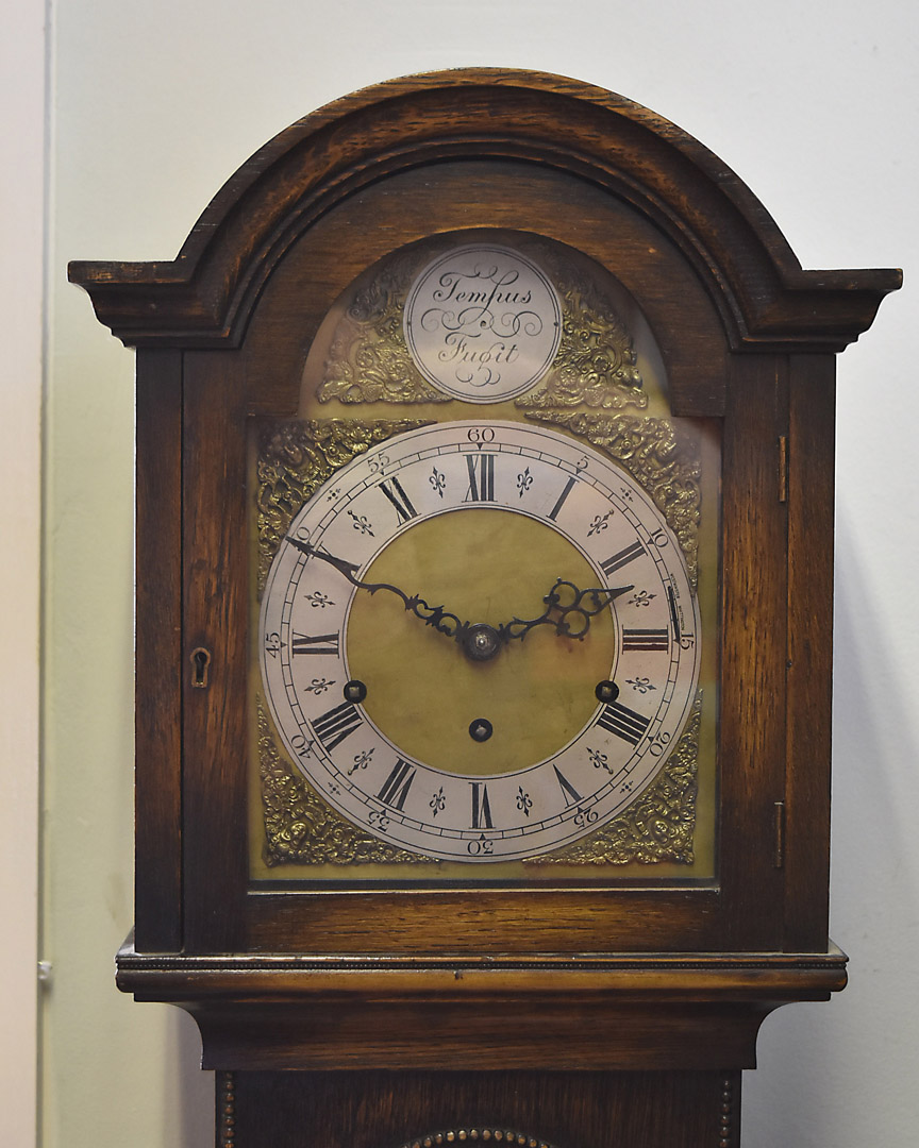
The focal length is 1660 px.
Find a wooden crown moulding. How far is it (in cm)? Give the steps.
Pixel: (483, 132)
Edge pixels: (74, 264), (896, 275)
Span in pixels = sqrt((896 - 74)^2 + (275 - 264)^2) = 822 px
Real span ≈ 41.0 cm
Distance = focal length * real span / span in pixels = 1660 * 41.0 / 822 = 82.8 cm
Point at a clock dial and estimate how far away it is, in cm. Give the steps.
Pixel: (478, 642)
Edge pixels: (478, 425), (478, 859)
Span in pixels = 859 - 425 = 434 px
Real span ≈ 22.3 cm
Distance = focal length * real span / span in pixels = 1660 * 22.3 / 434 = 85.3 cm
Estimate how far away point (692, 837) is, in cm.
85.5
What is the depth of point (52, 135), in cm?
101.6
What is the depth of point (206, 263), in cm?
82.6
